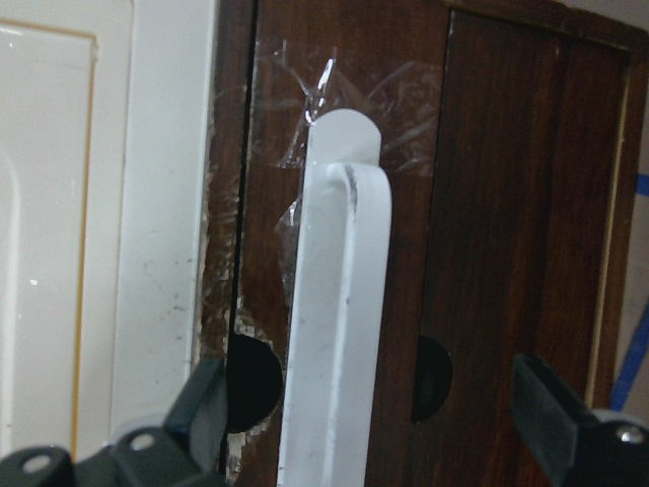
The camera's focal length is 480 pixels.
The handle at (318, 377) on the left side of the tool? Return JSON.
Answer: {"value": true}
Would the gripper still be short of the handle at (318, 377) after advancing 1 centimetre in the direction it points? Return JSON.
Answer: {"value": true}
